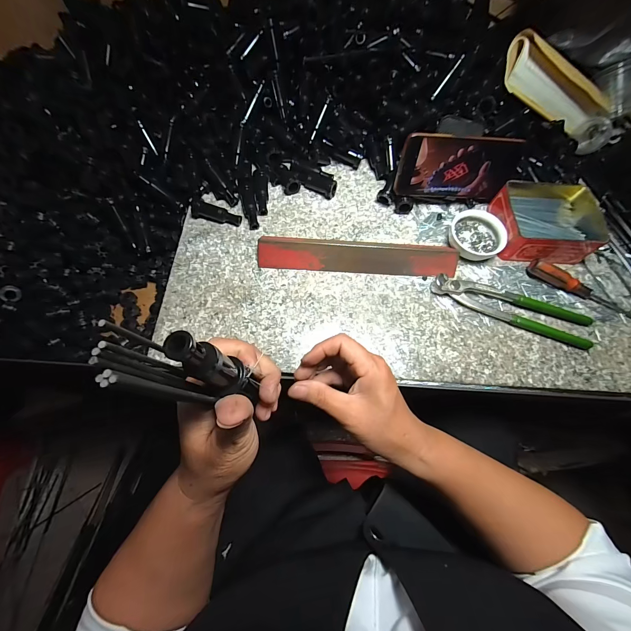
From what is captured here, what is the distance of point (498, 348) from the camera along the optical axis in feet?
1.19

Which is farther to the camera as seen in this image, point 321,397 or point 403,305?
point 403,305

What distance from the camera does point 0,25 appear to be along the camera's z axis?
0.41 m

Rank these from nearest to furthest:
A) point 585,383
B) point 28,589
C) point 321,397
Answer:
point 321,397 → point 585,383 → point 28,589

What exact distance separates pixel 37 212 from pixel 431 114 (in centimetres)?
53.4

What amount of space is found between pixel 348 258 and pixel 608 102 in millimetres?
557

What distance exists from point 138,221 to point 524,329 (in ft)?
1.70

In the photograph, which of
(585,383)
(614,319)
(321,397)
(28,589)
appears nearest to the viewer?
(321,397)

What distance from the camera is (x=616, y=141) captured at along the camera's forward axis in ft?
1.74

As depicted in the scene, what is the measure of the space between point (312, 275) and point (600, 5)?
557 millimetres

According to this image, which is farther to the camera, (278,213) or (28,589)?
(28,589)

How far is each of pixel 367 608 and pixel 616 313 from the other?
0.45 metres

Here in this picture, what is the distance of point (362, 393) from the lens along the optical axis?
0.826 feet

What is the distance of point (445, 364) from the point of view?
35.4 cm

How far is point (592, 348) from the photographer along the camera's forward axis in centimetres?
36.8

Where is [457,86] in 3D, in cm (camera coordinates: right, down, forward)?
(20.7, -33.4, 43.0)

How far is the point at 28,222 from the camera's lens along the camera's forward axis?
36.1cm

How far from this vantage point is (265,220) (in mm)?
424

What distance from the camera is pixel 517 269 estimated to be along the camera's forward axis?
0.41 meters

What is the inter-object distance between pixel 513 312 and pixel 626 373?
0.468ft

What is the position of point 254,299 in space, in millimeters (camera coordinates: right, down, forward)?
(-76, -21, 376)

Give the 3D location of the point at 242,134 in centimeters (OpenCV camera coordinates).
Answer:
(-10.5, -26.2, 42.9)

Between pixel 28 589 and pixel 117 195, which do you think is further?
pixel 28 589
